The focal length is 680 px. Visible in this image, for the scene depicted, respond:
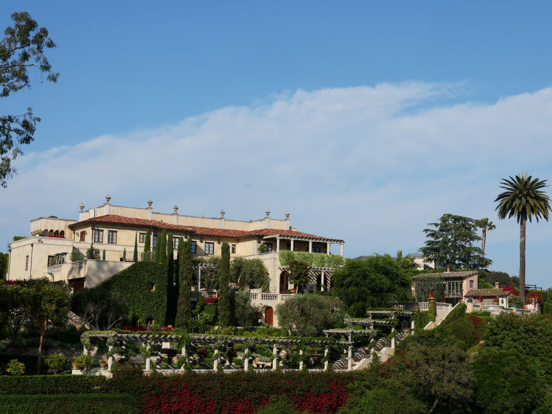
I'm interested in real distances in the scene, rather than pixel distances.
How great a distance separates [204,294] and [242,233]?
13.2m

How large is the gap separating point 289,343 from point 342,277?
12378mm

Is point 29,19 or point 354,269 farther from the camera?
point 354,269

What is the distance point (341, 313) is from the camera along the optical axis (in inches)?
2110

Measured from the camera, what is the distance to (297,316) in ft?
165

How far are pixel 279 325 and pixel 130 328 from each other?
470 inches

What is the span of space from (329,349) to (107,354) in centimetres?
1554

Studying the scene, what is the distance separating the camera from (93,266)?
4948 centimetres

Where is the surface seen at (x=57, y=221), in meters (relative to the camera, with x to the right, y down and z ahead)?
(-20.50, 1.37, 63.78)

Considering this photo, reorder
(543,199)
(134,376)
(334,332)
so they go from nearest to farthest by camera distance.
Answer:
(134,376)
(334,332)
(543,199)

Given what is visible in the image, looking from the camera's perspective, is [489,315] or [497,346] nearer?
[497,346]

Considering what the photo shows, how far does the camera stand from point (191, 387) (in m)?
34.5

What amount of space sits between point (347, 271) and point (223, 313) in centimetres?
1101

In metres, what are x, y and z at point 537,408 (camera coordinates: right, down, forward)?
(13.91, 10.72, 36.44)

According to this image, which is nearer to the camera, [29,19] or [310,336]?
[29,19]

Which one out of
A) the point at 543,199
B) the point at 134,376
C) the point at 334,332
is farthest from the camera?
the point at 543,199

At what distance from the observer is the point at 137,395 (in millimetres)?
33176

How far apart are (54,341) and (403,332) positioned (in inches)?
986

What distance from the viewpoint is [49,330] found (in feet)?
140

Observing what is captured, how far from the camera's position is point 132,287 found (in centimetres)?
4948

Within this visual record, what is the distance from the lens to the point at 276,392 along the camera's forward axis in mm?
36846

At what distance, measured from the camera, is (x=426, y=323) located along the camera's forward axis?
51.7 meters

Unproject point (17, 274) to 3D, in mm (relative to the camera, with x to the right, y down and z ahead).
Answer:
(-21725, 5649, 56949)
